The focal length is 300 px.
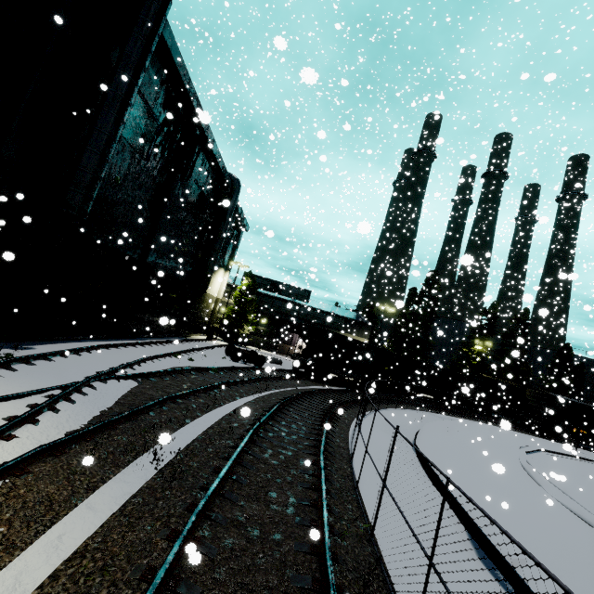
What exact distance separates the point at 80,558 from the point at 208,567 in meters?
1.54

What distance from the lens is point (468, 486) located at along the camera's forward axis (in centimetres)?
982

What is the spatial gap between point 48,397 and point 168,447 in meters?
3.11

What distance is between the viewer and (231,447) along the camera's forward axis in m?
7.53

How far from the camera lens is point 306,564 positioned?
441 centimetres

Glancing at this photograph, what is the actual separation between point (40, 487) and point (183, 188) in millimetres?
21326

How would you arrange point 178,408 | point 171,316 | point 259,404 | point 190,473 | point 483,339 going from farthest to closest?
1. point 483,339
2. point 171,316
3. point 259,404
4. point 178,408
5. point 190,473

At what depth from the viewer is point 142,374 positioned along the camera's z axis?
1119 centimetres

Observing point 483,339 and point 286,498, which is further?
point 483,339

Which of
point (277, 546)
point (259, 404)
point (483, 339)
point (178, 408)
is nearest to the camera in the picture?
point (277, 546)

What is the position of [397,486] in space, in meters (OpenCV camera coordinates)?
(2.91, 5.49, 8.59)

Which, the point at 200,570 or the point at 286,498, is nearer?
the point at 200,570

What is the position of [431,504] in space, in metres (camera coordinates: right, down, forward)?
(3.64, 5.64, 8.07)

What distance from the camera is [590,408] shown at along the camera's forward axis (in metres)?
37.2

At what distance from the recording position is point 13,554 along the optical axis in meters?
3.41

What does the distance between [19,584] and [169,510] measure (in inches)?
72.3

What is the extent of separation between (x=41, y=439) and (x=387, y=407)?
21.4 meters

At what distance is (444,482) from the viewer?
9.59 meters

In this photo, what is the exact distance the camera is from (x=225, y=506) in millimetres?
5203

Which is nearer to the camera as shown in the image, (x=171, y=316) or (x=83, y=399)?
(x=83, y=399)

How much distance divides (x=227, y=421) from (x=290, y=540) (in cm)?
520

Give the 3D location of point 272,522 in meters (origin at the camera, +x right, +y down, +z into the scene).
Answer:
(-0.43, 3.91, 5.14)

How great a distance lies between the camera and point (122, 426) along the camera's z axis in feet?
22.9
